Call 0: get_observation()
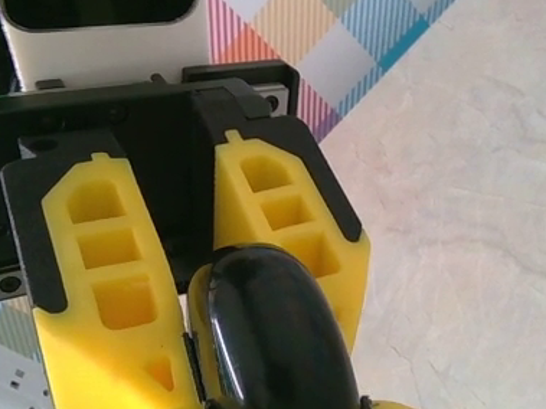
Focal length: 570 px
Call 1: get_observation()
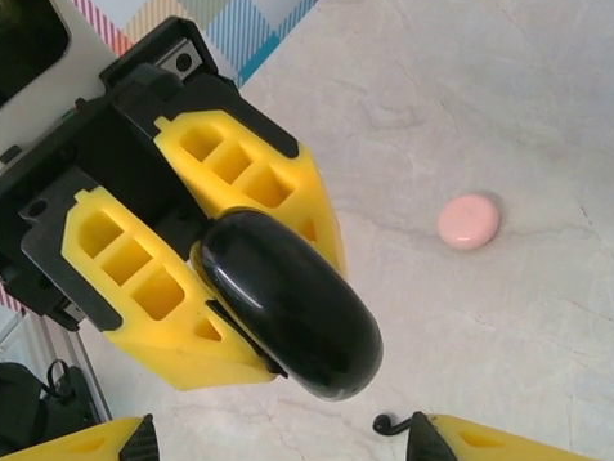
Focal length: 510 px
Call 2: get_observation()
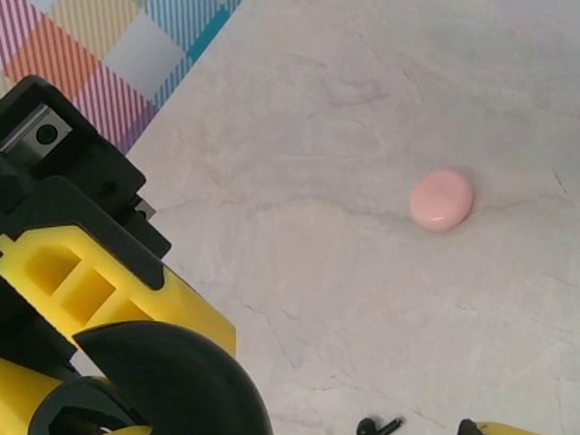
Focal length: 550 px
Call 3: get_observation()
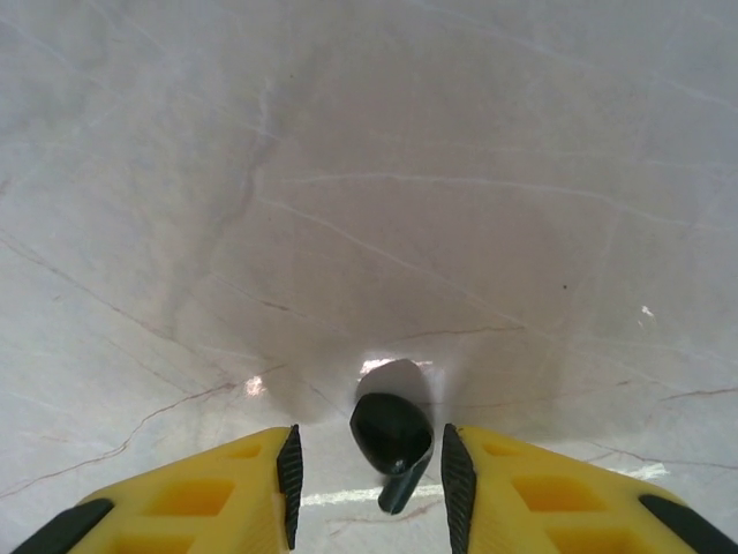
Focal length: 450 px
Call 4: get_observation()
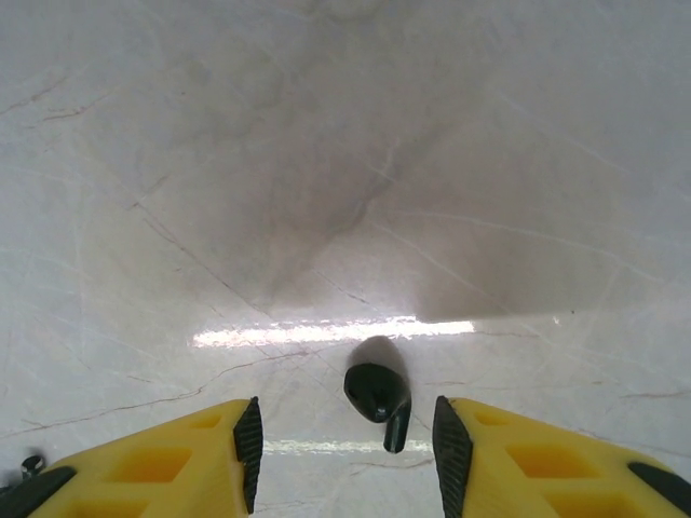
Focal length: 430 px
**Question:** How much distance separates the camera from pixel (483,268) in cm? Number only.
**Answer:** 10.3

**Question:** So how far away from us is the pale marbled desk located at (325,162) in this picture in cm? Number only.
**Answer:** 9.6

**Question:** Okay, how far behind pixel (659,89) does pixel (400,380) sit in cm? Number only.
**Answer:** 3.1

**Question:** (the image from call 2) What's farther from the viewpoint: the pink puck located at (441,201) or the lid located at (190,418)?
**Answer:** pink puck

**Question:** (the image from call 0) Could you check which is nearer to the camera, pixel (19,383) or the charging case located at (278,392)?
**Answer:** charging case located at (278,392)

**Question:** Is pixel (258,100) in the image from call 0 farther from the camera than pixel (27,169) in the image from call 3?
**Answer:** yes

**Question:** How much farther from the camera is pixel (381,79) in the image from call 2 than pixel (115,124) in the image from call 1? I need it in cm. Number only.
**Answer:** 39.5

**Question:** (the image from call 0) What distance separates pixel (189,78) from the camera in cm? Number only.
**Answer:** 15.7

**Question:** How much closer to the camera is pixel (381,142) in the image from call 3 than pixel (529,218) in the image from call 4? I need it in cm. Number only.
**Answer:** 2.3

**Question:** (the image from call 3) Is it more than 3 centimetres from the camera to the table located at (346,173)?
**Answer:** yes

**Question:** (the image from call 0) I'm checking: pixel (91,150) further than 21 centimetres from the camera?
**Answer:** no

